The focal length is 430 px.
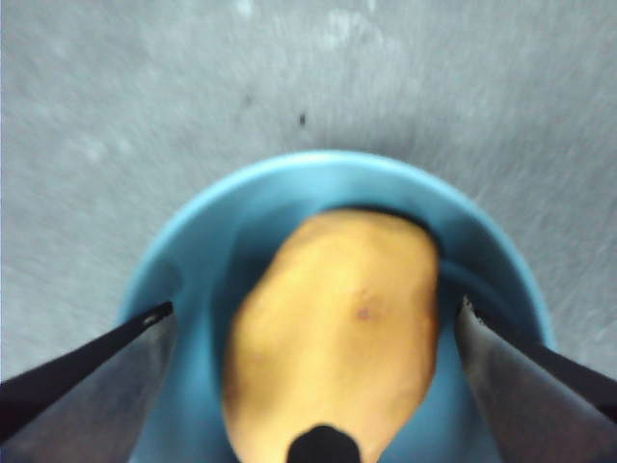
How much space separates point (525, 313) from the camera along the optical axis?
0.12 m

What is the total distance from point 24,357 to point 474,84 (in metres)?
0.21

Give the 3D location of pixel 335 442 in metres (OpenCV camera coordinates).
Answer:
(0.004, 0.045, 0.093)

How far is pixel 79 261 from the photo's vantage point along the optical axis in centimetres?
17.8

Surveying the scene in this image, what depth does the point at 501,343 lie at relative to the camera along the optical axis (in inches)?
4.27

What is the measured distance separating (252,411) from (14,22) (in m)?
0.19

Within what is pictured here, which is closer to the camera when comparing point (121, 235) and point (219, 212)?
point (219, 212)

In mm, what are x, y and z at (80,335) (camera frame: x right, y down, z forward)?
(-95, 42, 176)

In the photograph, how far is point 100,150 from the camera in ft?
0.60

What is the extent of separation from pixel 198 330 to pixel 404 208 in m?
0.08

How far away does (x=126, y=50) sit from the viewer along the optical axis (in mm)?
187

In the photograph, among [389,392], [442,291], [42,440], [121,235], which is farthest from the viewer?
[121,235]

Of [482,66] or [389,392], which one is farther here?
[482,66]

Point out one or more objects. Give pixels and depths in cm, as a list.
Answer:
- blue bowl (194, 280): 14.1 cm
- golden-brown potato (333, 329): 11.7 cm

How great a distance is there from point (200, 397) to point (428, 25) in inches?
6.76

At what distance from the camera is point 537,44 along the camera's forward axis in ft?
0.60

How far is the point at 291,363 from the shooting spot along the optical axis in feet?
0.38

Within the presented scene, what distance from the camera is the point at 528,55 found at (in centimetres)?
18.3
